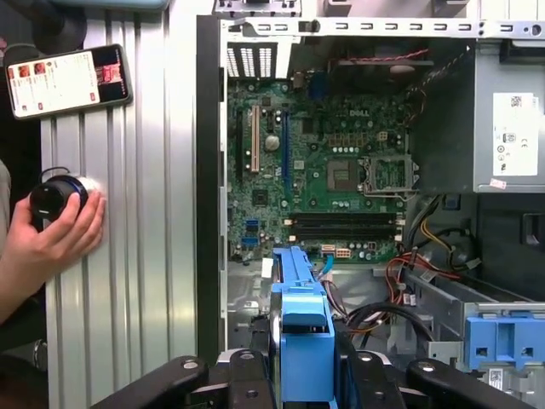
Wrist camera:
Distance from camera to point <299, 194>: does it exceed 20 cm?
yes
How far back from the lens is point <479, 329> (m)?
0.311
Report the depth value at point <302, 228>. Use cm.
45.6
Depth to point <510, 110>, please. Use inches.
12.4
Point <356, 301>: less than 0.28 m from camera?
no
